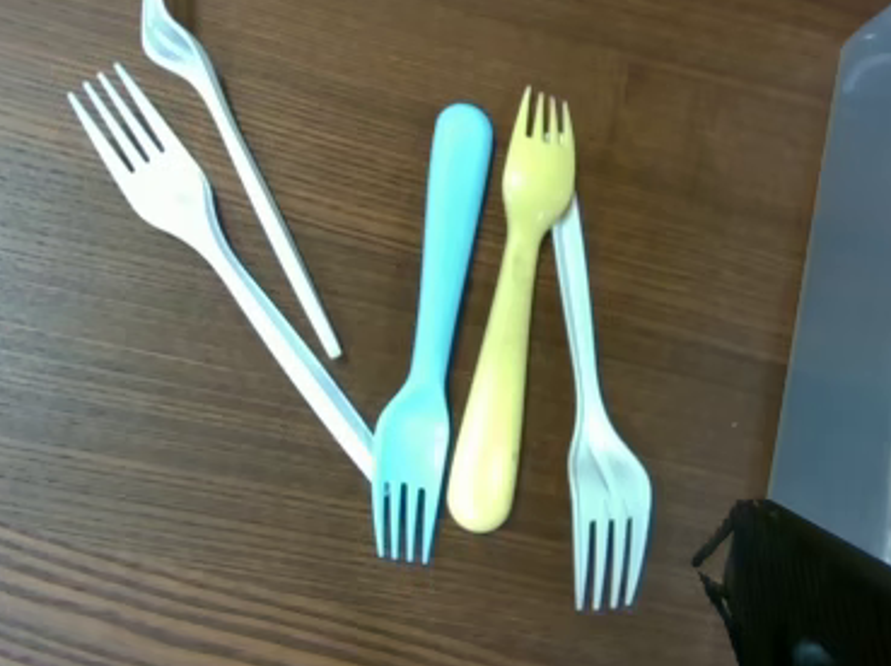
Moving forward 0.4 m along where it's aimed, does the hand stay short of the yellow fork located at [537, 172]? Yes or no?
No.
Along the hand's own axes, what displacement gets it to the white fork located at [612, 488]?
0.085 m right; 0.112 m down; 0.131 m forward.
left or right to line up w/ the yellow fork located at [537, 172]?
Right.
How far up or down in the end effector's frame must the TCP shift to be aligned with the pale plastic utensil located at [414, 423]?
0.092 m down.
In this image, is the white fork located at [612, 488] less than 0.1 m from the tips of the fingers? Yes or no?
No.
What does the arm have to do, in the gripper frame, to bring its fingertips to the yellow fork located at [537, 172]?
0.064 m right; 0.024 m down; 0.196 m forward.
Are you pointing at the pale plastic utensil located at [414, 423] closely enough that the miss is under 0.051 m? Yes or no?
No.
